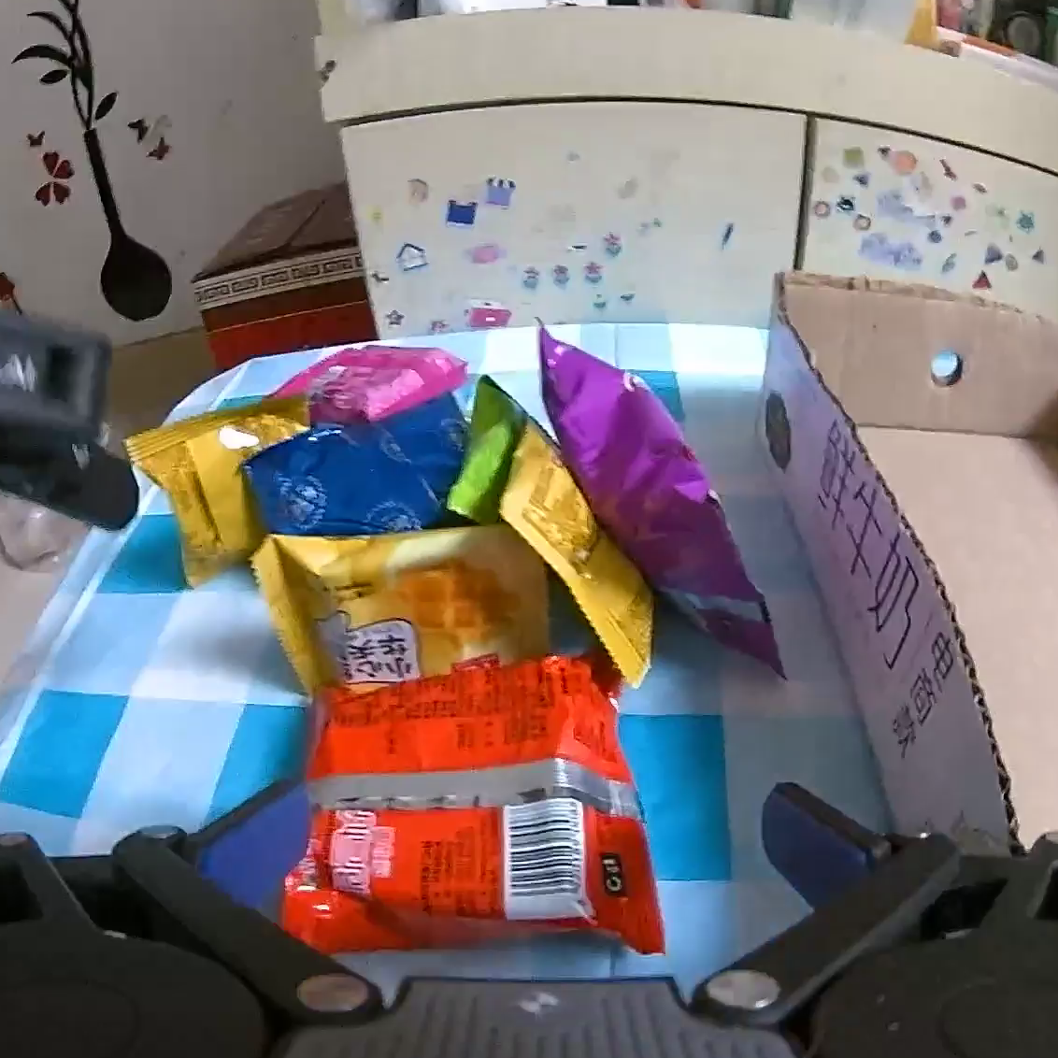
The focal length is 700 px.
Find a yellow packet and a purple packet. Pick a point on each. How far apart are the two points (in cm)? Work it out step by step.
Yellow packet: at (413, 605), depth ≈ 19.6 cm
Purple packet: at (626, 452), depth ≈ 19.3 cm
Difference in the image plane ≈ 7.4 cm
Depth difference = 19.6 - 19.3 = 0.3 cm
Straight-line distance = sqrt(difference in the image plane^2 + depth difference^2) = sqrt(7.4^2 + 0.3^2) = 7.4 cm
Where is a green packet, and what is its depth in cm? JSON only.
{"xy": [496, 423], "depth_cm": 24.2}
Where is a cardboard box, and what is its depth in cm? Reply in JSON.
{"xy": [283, 288], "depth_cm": 54.5}
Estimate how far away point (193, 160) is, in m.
0.68
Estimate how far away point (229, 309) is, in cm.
55.2
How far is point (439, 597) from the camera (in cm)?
19.5
